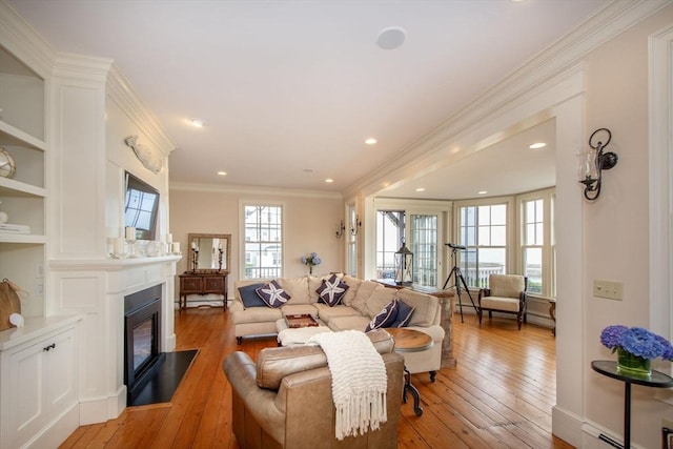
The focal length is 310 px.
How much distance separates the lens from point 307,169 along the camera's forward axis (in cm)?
546

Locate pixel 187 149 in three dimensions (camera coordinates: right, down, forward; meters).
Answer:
(-2.05, -1.03, 4.34)

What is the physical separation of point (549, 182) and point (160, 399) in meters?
6.18

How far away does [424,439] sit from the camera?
7.18 feet

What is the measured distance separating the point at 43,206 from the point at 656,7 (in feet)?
12.9

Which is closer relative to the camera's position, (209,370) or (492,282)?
(209,370)

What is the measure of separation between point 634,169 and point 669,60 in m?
0.56

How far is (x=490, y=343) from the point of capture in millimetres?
4508

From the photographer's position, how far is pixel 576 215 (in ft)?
6.79

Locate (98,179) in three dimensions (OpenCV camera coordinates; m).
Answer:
(-1.80, -0.34, 2.37)

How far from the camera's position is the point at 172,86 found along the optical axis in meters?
2.63

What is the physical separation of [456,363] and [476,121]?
267cm

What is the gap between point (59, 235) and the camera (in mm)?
2293

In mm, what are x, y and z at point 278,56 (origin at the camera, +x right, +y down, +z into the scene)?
(-407, -1172, 2189)

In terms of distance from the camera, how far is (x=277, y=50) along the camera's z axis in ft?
6.99

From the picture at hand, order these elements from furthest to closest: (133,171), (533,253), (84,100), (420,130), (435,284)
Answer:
1. (435,284)
2. (533,253)
3. (420,130)
4. (133,171)
5. (84,100)

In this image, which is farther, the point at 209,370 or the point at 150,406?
the point at 209,370

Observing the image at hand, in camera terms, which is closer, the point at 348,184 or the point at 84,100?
the point at 84,100

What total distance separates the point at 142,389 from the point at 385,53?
351 centimetres

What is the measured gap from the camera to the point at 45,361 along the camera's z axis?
2.01m

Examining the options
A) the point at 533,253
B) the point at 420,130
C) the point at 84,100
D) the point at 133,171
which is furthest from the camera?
the point at 533,253

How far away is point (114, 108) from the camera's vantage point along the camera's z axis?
2594 millimetres

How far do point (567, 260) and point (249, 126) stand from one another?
10.4 feet
